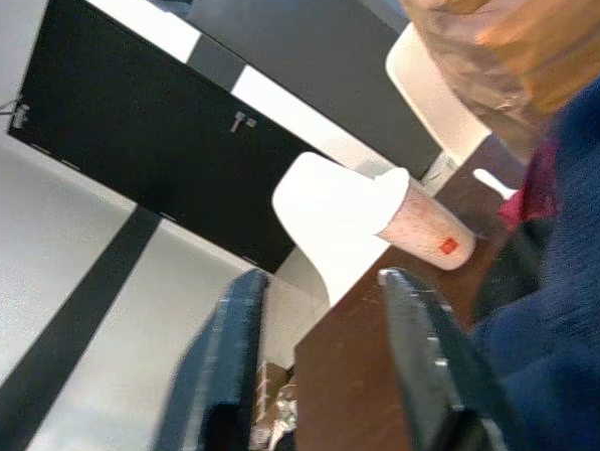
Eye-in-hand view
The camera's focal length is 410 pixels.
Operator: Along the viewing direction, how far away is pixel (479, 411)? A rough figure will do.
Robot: 0.06 m
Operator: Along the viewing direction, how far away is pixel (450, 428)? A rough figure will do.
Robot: 0.07 m
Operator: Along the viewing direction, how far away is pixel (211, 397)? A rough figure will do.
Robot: 0.07 m
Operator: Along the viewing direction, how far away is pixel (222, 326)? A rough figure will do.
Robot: 0.08 m
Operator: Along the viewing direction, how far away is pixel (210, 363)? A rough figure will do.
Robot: 0.07 m
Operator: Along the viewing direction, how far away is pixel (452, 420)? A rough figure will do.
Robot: 0.07 m
